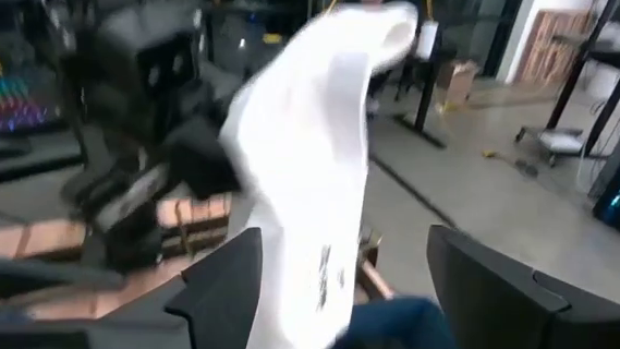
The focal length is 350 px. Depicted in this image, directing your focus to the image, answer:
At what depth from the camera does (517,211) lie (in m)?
2.35

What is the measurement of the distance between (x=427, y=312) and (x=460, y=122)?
3566mm

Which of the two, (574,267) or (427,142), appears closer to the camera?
(574,267)

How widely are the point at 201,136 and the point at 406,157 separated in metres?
2.80

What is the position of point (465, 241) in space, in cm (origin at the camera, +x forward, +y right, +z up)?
(9.0, 4.0, -1.7)

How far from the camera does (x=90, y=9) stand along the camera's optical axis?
23.9 cm

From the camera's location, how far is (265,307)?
16.3 cm

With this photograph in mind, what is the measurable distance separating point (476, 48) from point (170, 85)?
540.8cm

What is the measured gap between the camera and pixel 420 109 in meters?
3.30

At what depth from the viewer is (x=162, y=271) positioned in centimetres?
62.5

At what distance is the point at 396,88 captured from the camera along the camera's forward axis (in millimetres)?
4237

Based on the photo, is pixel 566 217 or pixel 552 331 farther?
pixel 566 217

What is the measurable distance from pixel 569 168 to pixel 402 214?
1.80m

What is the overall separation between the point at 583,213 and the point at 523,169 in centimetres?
58.6

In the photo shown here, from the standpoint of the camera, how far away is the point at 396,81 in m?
4.24

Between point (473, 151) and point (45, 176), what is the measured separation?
307.3cm

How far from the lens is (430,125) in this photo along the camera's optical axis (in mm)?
3510

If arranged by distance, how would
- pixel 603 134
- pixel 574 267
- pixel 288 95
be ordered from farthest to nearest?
pixel 603 134 → pixel 574 267 → pixel 288 95

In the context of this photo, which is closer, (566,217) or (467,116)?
(566,217)

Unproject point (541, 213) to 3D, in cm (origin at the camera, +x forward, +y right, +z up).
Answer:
(234.4, 156.9, -26.3)

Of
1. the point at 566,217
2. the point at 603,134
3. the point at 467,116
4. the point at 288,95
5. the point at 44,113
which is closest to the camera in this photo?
the point at 288,95

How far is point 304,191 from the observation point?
171mm

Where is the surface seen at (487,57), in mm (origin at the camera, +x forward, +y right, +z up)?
(4869, 2482, 1636)
